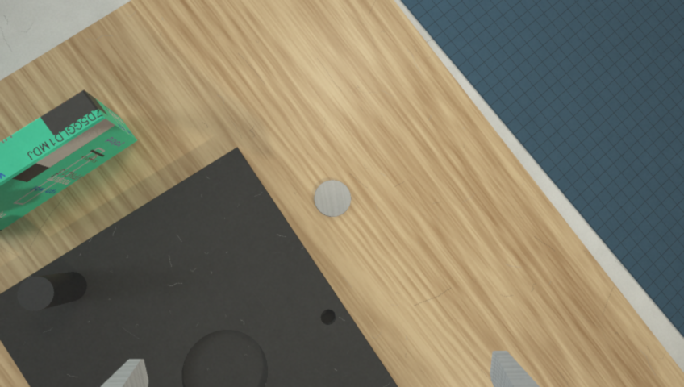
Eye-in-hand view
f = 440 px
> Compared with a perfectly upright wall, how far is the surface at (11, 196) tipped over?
0 degrees.
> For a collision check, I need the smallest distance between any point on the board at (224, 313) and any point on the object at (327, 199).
1.7 cm.
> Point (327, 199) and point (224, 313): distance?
7.6 cm.
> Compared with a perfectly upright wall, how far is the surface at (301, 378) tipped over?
90 degrees.
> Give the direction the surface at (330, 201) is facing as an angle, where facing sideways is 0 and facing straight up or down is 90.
90 degrees.
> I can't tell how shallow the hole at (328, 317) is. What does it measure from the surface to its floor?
0.5 cm.
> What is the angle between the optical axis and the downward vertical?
9 degrees.
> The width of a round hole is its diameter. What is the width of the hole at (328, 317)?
0.7 cm.
